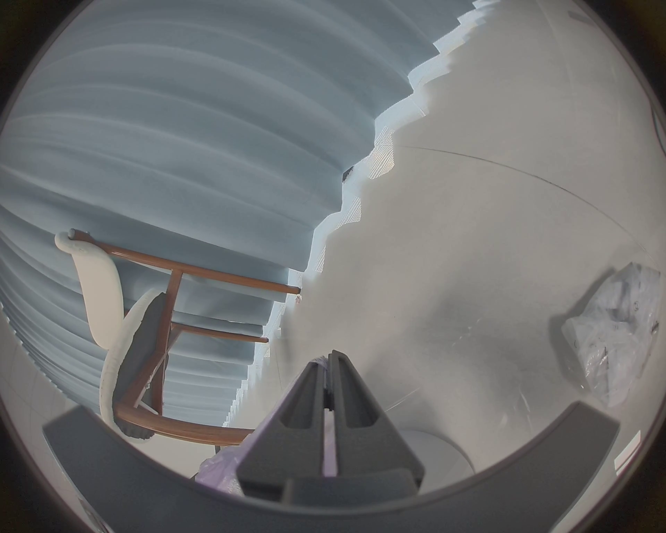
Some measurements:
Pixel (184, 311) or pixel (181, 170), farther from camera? pixel (184, 311)
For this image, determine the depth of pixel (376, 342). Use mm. 297
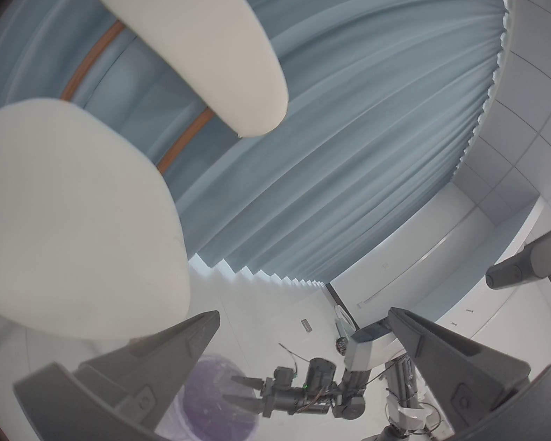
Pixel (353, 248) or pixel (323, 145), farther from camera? pixel (353, 248)
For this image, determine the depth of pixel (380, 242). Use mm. 2572
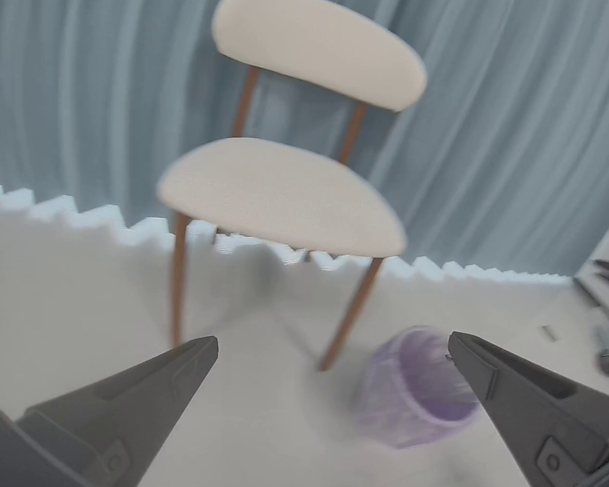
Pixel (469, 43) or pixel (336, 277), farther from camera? pixel (336, 277)
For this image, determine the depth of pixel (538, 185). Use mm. 895
